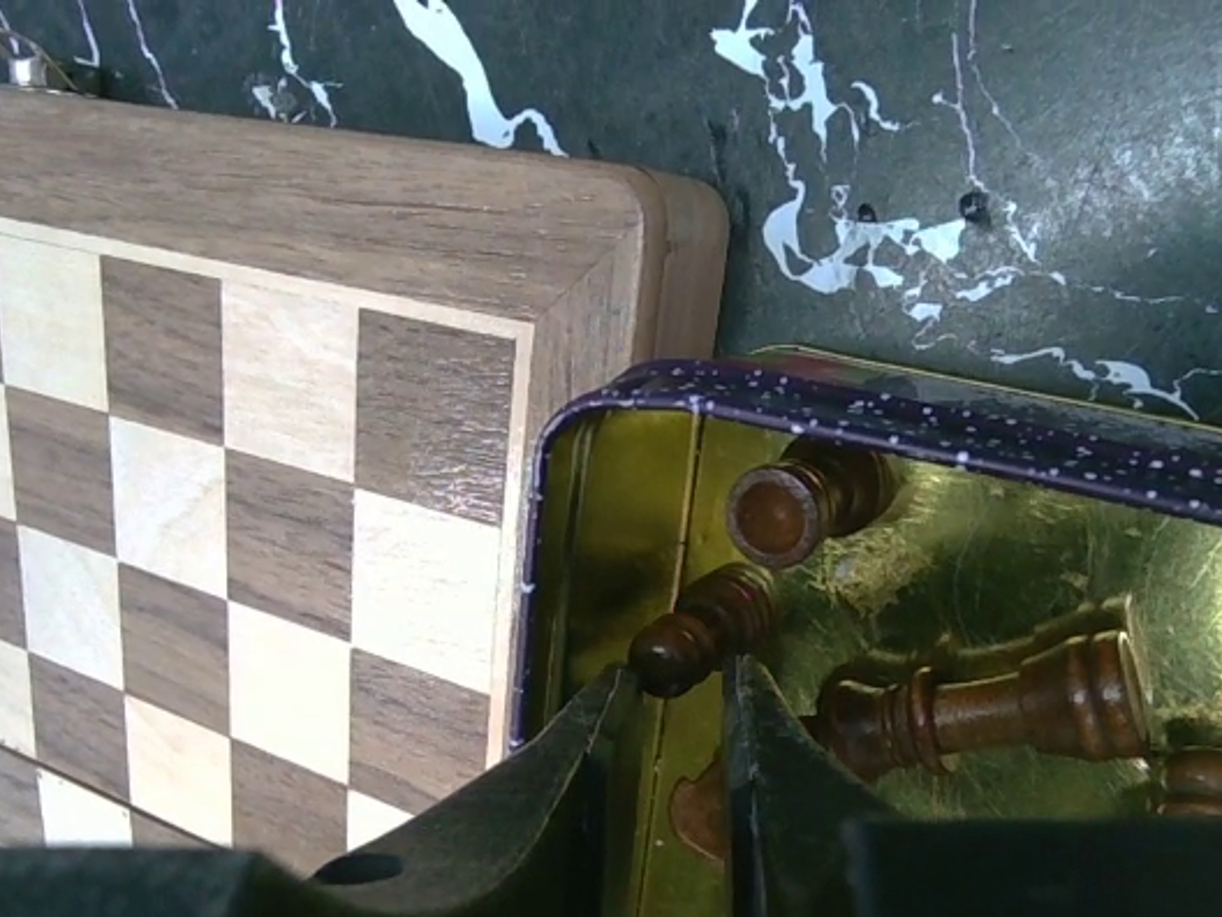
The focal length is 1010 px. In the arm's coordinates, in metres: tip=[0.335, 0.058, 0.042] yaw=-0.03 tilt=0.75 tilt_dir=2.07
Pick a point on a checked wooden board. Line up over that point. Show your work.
Checked wooden board: pixel (172, 353)
Where the gripper would land: (685, 677)
Offset right in the picture ≈ -0.103 m
Offset up in the picture ≈ 0.047 m
Picture right, in the arm's axes = (cos(yaw), sin(yaw)) = (cos(-0.03), sin(-0.03)) = (1.000, -0.030)
Picture up, in the arm's axes = (-sin(yaw), cos(yaw)) = (0.030, 1.000)
Move = offset right · picture right + offset up · picture up = -0.103 · (1.000, -0.030) + 0.047 · (0.030, 1.000) = (-0.102, 0.050) m
Goal = tip + move = (0.335, 0.058) + (-0.102, 0.050) = (0.233, 0.108) m
Length of the move = √((-0.102)² + 0.050²) = 0.114 m
Already lined up (within 0.02 m)? 0.114 ≥ 0.02, so no
